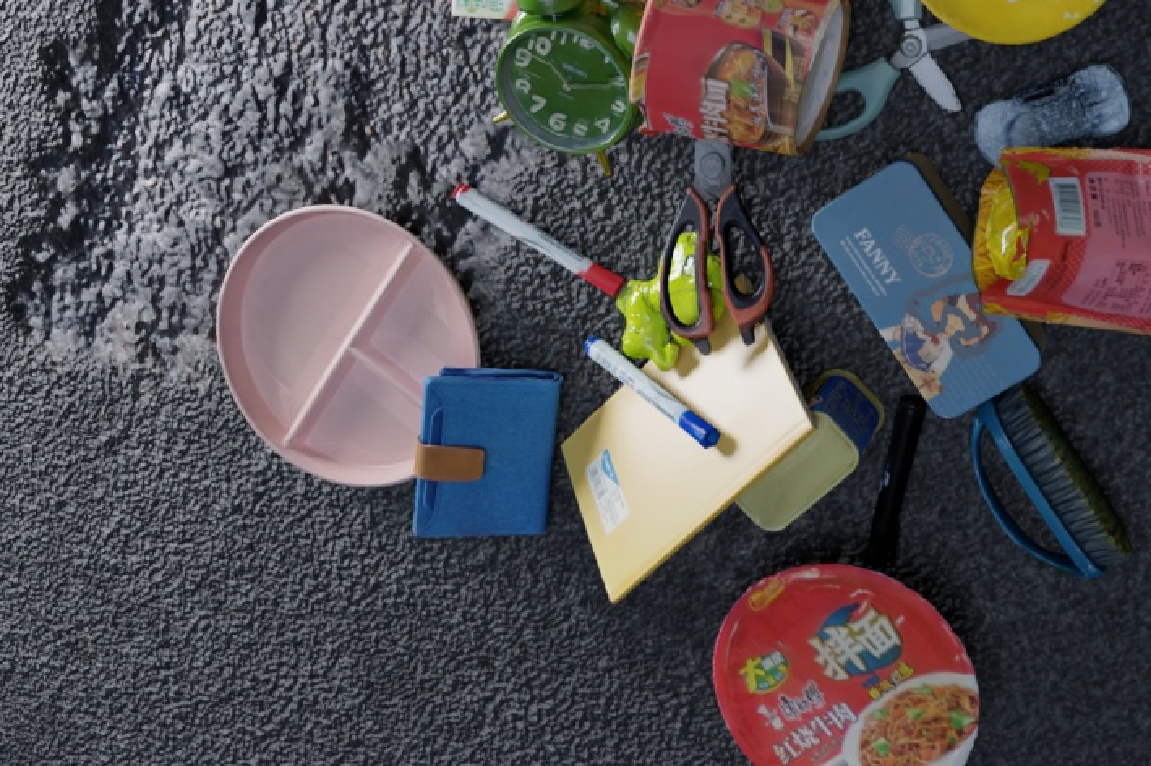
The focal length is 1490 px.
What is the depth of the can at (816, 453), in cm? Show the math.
Edge pixels: (862, 381), (762, 530)
Real size parallel to the image plane: about 12.6 cm
Apparent size = sqrt((862 - 762)^2 + (530 - 381)^2) = 179 px
Distance from the camera = focal length * real size / apparent size = 1490 * 12.6 / 179 = 104.9 cm
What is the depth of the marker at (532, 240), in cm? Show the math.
Edge pixels: (454, 188), (620, 289)
Real size parallel to the image plane: about 14.5 cm
Apparent size = sqrt((620 - 454)^2 + (289 - 188)^2) = 194 px
Distance from the camera = focal length * real size / apparent size = 1490 * 14.5 / 194 = 111.4 cm
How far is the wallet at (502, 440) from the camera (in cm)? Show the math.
Edge pixels: (487, 367), (487, 536)
Real size parallel to the image plane: about 12.8 cm
Apparent size = 536 - 367 = 169 px
Distance from the camera = focal length * real size / apparent size = 1490 * 12.8 / 169 = 112.9 cm
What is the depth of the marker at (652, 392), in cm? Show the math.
Edge pixels: (585, 339), (717, 444)
Real size parallel to the image plane: about 12.1 cm
Apparent size = sqrt((717 - 585)^2 + (444 - 339)^2) = 169 px
Distance from the camera = focal length * real size / apparent size = 1490 * 12.1 / 169 = 106.7 cm
